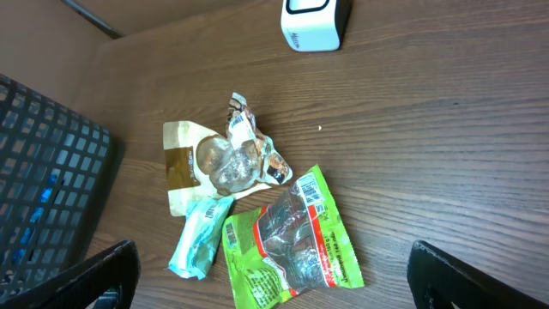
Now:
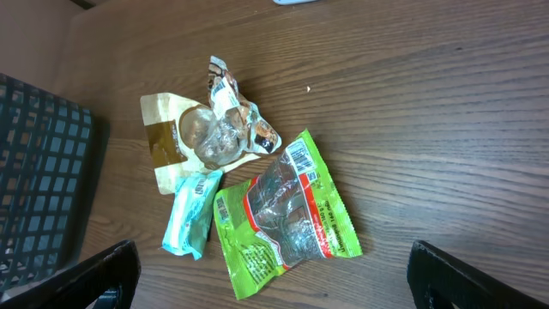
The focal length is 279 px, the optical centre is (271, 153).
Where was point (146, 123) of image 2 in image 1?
[165, 147]
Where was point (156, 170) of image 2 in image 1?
[169, 192]
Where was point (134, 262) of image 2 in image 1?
on the gripper
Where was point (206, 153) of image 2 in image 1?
[220, 179]
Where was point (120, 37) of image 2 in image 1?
[144, 66]
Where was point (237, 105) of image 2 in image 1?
[253, 137]
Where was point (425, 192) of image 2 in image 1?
[425, 230]
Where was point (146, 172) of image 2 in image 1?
[157, 194]
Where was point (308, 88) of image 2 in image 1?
[319, 127]
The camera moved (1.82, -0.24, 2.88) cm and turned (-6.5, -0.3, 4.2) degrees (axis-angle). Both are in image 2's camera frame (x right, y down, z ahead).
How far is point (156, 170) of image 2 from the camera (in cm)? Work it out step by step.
Match in image 1: (169, 192)
Lens distortion: small
Corrected for the turn = (169, 192) rotated by (6.5, 0.3, -4.2) degrees = (174, 167)
Shift in x = 174 - 156 = 18 px
Pixels from centre = 174 - 271 = -97 px
Depth = (focal length · move right - pixels from centre · move ahead) / shift = (279 · 1.82 - (-97) · 2.88) / 18 = (507.78 - (-279.36)) / 18 = 787.14 / 18 = 43.7 cm
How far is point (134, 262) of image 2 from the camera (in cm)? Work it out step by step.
Match in image 1: it moves with the camera, so can't triangulate
Estimated depth ≈ 9.3 cm
